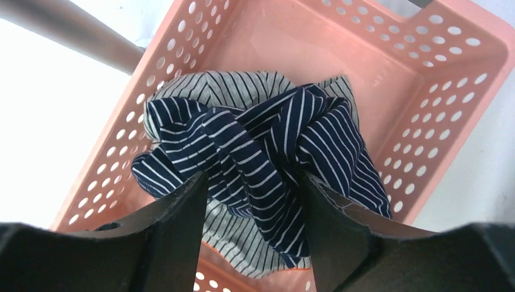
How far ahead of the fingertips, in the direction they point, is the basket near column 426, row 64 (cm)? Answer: 11.7
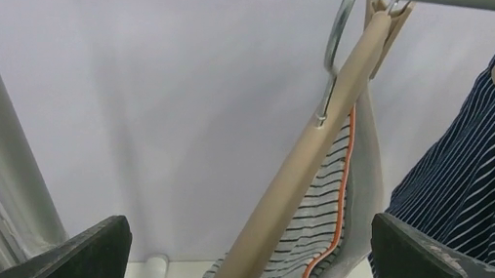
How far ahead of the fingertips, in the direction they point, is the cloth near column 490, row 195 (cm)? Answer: 8.8
